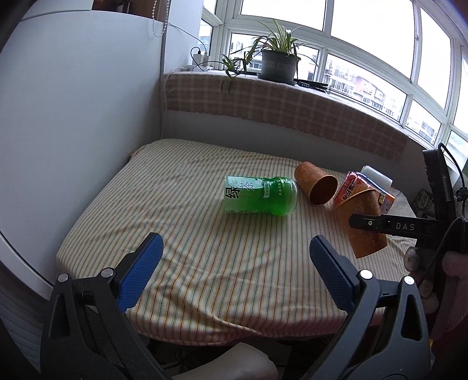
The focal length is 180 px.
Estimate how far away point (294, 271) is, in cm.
22.2
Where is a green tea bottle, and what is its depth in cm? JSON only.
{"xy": [260, 196], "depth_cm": 27.2}
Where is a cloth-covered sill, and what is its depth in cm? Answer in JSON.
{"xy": [292, 99], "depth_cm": 48.2}
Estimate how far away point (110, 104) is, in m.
0.331
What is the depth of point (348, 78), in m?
0.961
